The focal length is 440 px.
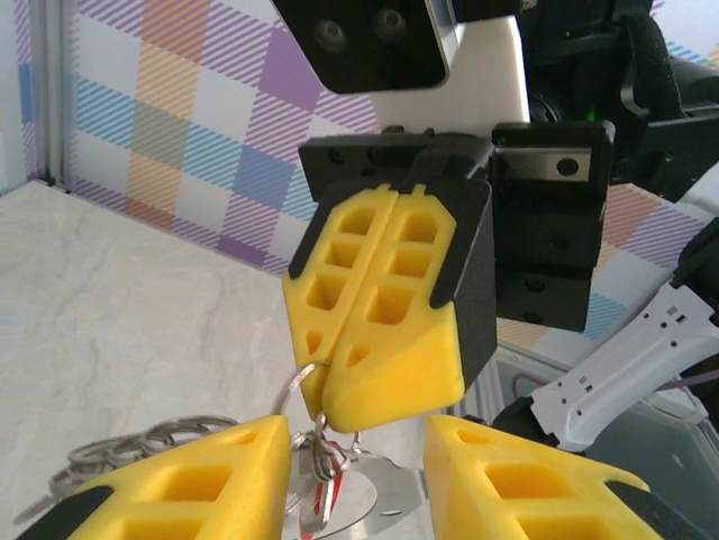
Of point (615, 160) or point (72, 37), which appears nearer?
point (615, 160)

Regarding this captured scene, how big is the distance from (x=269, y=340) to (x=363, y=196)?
1.688 ft

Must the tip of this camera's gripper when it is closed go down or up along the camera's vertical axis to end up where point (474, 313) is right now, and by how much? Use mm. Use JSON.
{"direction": "up", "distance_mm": 24}

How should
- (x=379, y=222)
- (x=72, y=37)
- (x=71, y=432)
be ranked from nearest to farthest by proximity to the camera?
(x=379, y=222), (x=71, y=432), (x=72, y=37)

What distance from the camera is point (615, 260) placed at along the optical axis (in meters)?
0.712

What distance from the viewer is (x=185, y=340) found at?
564 millimetres

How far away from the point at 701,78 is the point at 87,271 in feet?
2.141

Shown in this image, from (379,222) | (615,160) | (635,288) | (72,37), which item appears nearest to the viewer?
(379,222)

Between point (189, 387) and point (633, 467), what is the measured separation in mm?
680

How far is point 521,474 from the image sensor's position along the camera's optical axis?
7.1cm

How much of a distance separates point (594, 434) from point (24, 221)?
77.1 cm

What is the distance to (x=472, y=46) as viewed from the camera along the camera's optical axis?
0.122 meters

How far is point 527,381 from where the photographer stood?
767mm

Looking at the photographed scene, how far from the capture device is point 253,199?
0.739 m

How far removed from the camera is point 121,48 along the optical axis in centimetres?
63.1

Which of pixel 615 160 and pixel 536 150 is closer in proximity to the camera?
pixel 536 150

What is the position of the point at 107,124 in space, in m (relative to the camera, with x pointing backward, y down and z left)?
(-0.698, -0.235, 0.393)

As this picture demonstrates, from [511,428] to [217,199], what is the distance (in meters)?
0.566

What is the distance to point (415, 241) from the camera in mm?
123

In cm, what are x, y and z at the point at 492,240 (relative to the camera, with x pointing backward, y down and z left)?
(-12.0, -0.9, -3.8)

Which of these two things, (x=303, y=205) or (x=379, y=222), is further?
(x=303, y=205)

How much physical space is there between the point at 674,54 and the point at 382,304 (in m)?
0.657

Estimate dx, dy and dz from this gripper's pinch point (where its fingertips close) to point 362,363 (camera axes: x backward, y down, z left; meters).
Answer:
(-0.009, -0.014, -0.001)

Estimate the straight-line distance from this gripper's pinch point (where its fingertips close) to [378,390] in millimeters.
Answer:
14

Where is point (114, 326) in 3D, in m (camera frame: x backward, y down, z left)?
(-0.539, 0.068, 0.294)

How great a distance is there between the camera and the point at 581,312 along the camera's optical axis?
0.145 meters

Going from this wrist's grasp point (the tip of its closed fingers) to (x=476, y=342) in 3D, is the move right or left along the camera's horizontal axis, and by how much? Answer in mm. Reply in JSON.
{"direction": "right", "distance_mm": 33}
